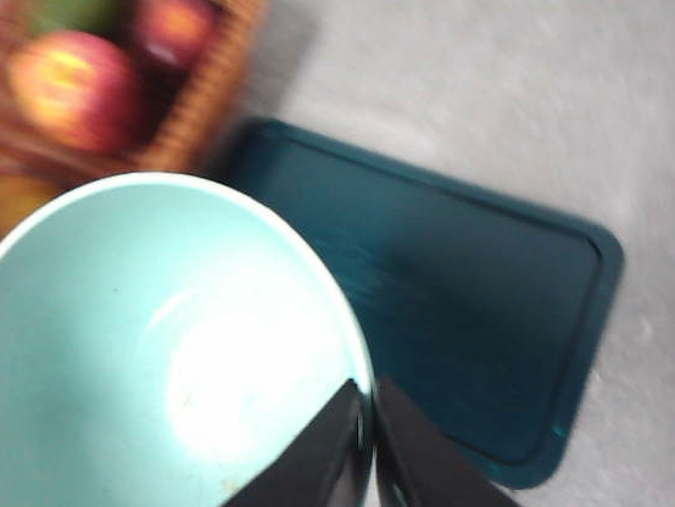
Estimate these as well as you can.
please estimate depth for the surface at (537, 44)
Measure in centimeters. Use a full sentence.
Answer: Seen from the camera, the surface at (537, 44) lies at a depth of 38.3 centimeters.
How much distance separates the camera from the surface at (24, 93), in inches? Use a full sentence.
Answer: The surface at (24, 93) has a depth from the camera of 13.9 inches.
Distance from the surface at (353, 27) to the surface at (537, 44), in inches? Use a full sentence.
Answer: As the crow flies, the surface at (537, 44) to the surface at (353, 27) is 5.3 inches.
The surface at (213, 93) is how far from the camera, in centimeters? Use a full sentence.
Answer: Measured from the camera, the surface at (213, 93) is 34.5 centimeters away.
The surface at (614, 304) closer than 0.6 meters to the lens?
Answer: Yep
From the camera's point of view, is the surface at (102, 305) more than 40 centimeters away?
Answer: Nope
